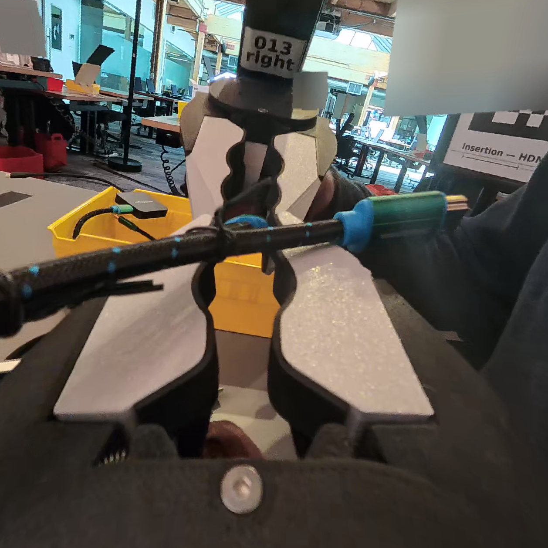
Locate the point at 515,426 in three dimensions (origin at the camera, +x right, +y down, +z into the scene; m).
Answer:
(0.154, 0.097, 0.252)

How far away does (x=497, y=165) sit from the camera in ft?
2.127

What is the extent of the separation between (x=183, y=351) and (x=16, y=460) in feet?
0.104

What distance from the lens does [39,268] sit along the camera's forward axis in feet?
0.216

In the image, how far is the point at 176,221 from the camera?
569 mm

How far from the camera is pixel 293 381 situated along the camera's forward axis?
71 millimetres

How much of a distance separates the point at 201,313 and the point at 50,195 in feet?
2.624

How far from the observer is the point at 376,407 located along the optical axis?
2.64 inches

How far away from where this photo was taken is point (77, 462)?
0.182ft

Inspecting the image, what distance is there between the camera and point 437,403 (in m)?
0.069

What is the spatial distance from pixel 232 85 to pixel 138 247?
0.190m

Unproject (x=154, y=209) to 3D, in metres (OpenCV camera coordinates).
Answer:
(-0.182, -0.098, 0.504)

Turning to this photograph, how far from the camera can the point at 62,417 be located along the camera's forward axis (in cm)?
6.1

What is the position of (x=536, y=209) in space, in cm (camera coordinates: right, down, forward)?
(24.8, -6.4, 35.5)

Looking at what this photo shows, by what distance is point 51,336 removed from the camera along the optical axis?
7.4cm

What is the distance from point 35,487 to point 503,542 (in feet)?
0.215
